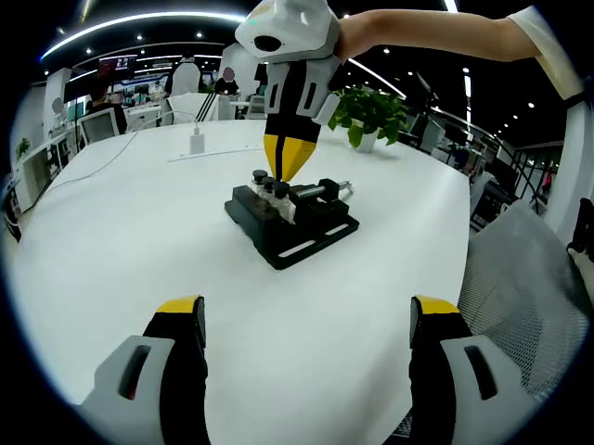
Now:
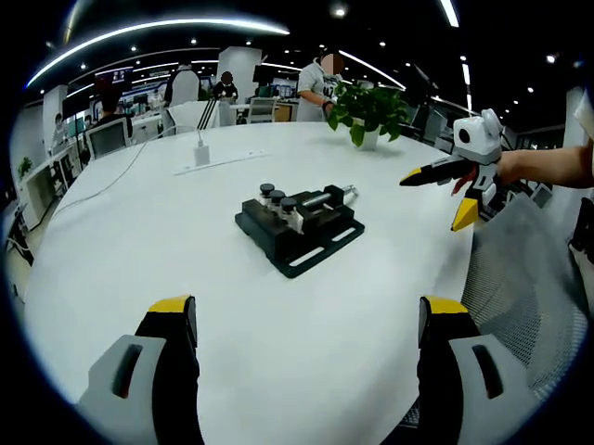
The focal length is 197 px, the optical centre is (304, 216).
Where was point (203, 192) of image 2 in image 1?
[195, 179]
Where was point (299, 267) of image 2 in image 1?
[288, 259]
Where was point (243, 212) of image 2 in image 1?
[234, 199]
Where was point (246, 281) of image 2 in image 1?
[231, 270]
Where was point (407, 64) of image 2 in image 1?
[410, 73]
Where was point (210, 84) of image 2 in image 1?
[211, 80]
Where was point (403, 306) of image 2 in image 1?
[398, 306]
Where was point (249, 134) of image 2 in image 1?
[246, 128]
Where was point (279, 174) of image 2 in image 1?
hidden
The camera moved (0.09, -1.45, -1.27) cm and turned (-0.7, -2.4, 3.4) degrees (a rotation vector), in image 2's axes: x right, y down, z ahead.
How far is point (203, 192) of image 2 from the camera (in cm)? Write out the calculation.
Match in image 1: (195, 179)
Lens distortion: too large to triangulate
Estimated depth ≈ 34.3 cm
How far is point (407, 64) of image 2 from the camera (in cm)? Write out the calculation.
Match in image 1: (410, 73)
Lens distortion: too large to triangulate
Estimated depth ≈ 354.0 cm
